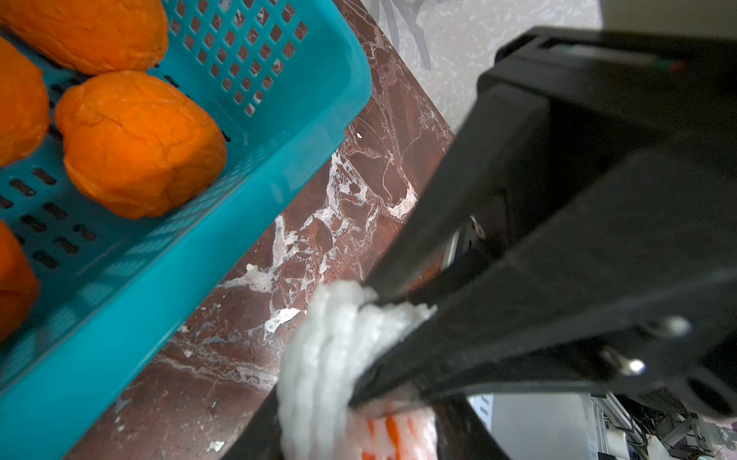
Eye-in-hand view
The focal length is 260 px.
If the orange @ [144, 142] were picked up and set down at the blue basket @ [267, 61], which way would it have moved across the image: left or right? Right
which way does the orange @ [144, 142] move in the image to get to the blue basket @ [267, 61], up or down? Up
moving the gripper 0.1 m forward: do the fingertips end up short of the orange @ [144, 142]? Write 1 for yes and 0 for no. 0
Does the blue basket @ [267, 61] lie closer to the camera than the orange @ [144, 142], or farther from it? Farther
